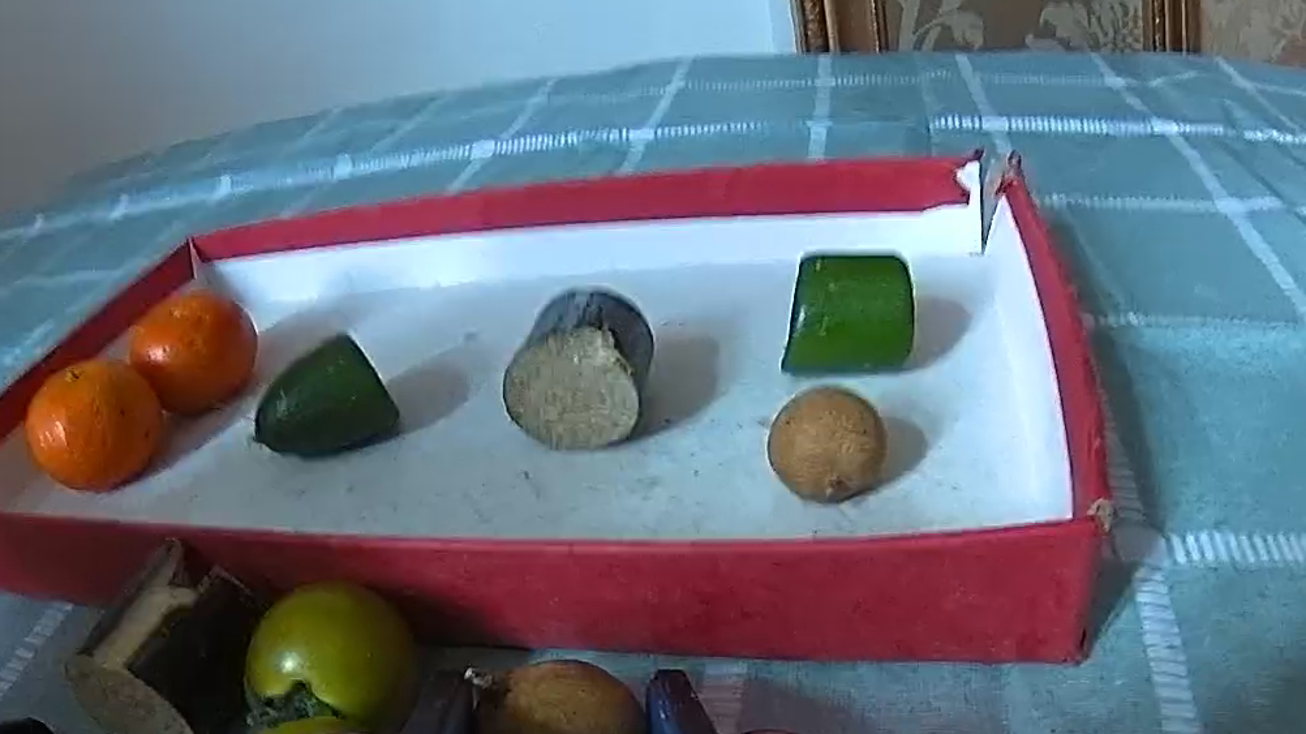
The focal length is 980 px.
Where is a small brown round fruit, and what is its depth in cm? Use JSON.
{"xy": [829, 433], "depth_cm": 20.4}
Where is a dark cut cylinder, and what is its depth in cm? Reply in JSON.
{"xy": [583, 363], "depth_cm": 23.5}
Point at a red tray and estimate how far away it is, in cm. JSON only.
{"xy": [468, 256], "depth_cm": 35.1}
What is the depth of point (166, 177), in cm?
65.2
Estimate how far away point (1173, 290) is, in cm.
26.8
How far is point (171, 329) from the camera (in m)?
0.30
